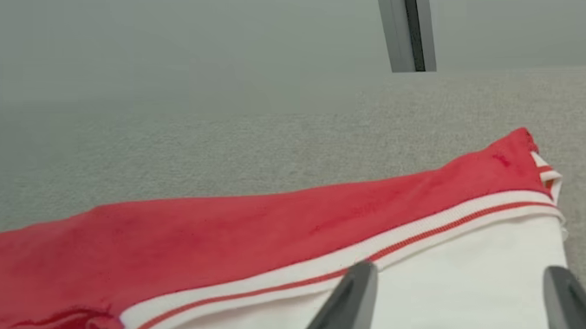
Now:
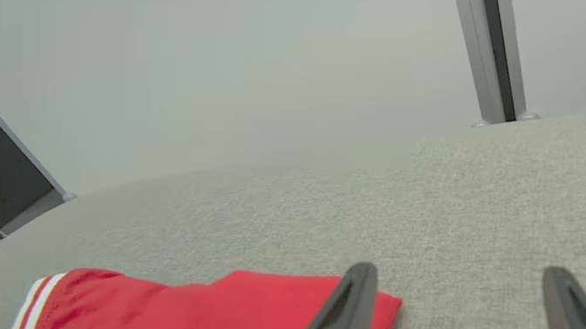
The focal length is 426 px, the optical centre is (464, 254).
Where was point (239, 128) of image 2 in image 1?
[127, 62]
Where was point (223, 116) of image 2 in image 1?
[108, 47]
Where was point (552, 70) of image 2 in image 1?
[463, 34]
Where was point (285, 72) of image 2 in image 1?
[180, 4]
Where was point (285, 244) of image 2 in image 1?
[148, 166]
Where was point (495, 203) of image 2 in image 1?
[367, 136]
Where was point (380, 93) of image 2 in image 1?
[285, 37]
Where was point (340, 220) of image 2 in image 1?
[210, 146]
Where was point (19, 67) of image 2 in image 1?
out of view
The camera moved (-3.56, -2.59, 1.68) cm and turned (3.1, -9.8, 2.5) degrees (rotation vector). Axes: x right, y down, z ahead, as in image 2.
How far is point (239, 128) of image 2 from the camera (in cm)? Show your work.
In image 1: (127, 62)
Lens distortion: too large to triangulate
Depth by eye ≈ 75.2 cm
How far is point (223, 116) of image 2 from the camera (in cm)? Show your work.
In image 1: (108, 47)
Lens distortion: too large to triangulate
Depth by eye ≈ 74.3 cm
